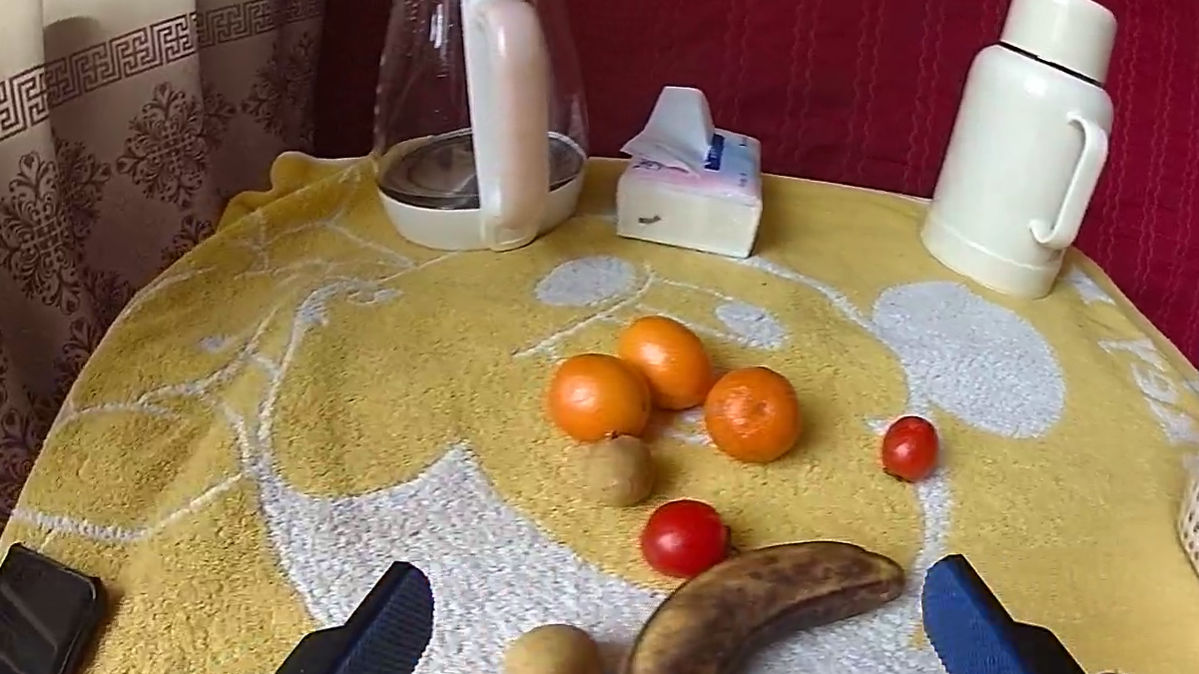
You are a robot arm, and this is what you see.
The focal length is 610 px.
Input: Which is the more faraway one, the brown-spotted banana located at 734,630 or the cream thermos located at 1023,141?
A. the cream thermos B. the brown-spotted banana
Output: A.
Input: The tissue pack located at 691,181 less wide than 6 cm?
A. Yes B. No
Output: B.
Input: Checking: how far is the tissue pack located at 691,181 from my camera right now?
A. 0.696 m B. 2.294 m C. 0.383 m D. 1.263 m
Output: C.
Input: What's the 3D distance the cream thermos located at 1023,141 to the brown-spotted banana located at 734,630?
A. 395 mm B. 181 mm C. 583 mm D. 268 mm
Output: A.
